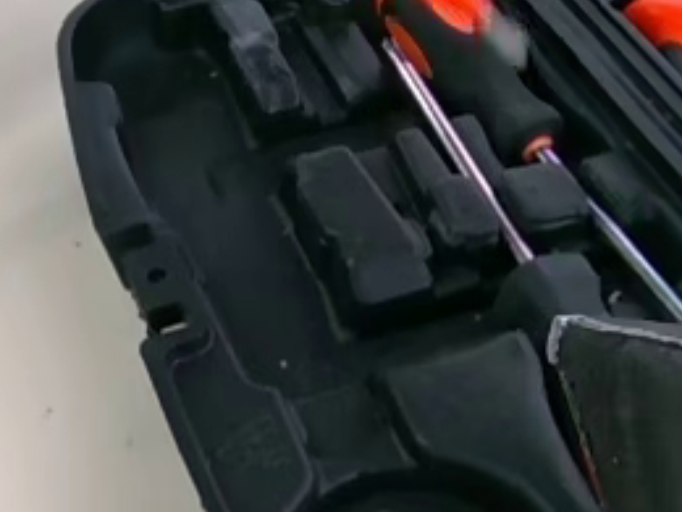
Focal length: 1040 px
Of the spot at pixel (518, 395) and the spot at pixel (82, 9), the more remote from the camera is the spot at pixel (82, 9).
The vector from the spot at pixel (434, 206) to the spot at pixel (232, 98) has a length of seventy-eight millimetres.
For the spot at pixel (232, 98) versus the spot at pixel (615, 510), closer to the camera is the spot at pixel (615, 510).
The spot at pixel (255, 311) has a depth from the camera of two hundred sixty-one millimetres.
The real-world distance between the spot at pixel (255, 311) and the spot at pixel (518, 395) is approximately sixty-eight millimetres.
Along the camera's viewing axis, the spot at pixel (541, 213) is two hundred sixty-seven millimetres out.
